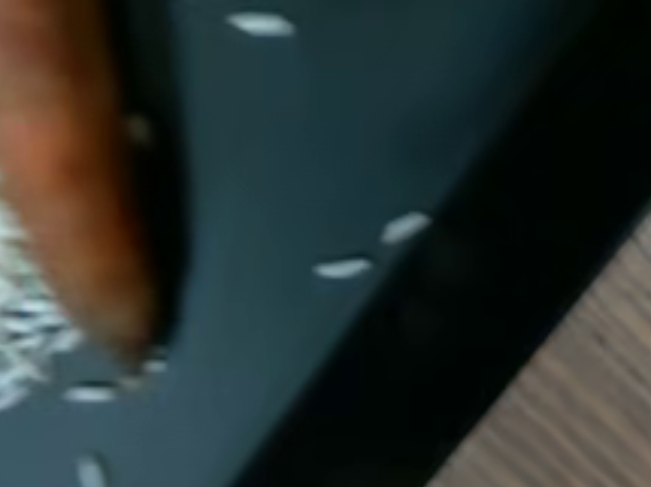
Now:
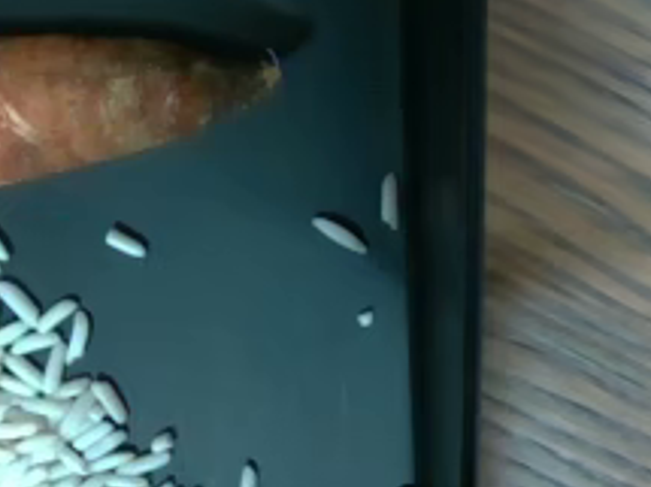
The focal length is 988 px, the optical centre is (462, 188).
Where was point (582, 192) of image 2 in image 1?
out of view
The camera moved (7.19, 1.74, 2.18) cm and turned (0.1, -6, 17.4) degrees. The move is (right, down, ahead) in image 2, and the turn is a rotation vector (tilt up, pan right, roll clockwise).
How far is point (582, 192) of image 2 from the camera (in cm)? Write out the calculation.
Match in image 1: out of view, so can't triangulate
Estimated depth: about 11.5 cm
